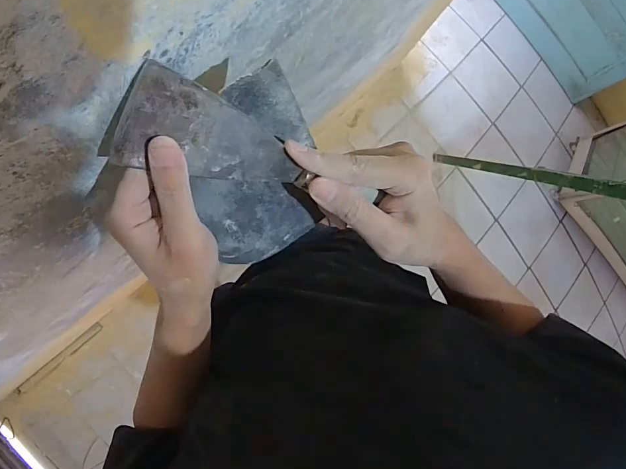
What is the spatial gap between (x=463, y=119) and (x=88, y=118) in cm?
169.0

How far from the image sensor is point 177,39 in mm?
193

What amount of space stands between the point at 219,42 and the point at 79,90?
4.26 inches

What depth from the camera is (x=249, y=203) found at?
0.937 ft

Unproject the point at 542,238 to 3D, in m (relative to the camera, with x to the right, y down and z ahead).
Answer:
(1.088, 0.058, 1.698)

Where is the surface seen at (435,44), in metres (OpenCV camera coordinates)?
(0.582, -0.809, 1.618)

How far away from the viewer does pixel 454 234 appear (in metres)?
0.310

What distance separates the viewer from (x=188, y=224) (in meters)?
0.240

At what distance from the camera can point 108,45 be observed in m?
0.150

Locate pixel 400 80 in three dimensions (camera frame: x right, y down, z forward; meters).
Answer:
(0.383, -0.618, 1.582)

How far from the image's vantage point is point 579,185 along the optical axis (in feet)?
2.834

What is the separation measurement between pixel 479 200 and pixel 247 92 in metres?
1.598

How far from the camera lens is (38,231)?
0.851 feet

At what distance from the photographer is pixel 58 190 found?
23.1 centimetres

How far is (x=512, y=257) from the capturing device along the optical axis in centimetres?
169.7
